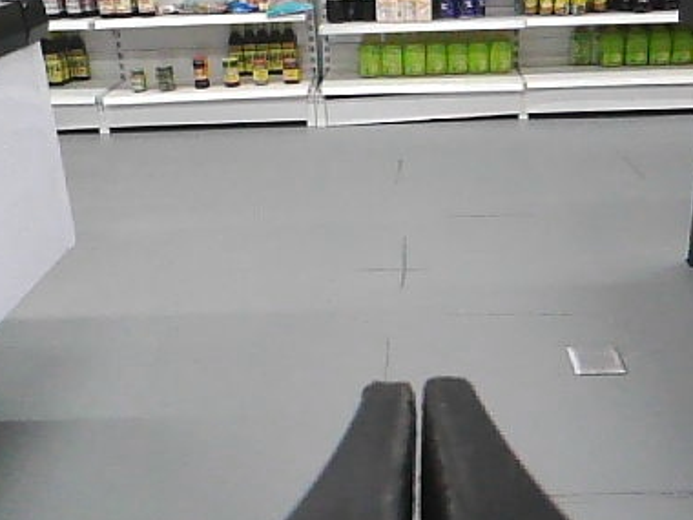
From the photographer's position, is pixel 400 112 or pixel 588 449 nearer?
pixel 588 449

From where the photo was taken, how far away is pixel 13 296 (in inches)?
65.93

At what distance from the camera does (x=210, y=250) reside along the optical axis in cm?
274.5

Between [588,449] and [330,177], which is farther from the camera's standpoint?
[330,177]

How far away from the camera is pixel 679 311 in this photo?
2.20 m

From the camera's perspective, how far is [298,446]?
179.6 centimetres

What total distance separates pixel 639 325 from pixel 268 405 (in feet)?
2.97

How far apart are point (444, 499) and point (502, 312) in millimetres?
2197

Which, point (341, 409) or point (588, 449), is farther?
point (341, 409)

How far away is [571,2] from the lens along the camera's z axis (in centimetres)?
386.2

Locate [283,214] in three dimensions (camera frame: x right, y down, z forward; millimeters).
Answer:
(-210, -152, 3005)

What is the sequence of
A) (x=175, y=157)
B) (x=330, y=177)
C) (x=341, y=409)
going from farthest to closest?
(x=175, y=157)
(x=330, y=177)
(x=341, y=409)

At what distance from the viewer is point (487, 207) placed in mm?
2945

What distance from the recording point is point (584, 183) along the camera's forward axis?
3115 mm

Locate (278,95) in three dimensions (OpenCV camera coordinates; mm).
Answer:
(-302, -723, 3965)

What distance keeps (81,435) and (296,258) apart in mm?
926

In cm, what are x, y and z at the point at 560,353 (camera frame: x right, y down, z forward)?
(48.9, 21.4, 204.8)

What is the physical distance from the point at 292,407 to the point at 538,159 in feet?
5.98

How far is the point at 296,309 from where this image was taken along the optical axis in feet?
7.71

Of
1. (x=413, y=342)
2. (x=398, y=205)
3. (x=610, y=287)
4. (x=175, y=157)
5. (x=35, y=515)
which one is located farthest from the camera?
(x=175, y=157)

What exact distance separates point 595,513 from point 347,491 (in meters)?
1.58

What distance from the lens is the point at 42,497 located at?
1.71 m

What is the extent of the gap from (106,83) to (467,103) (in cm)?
168.8
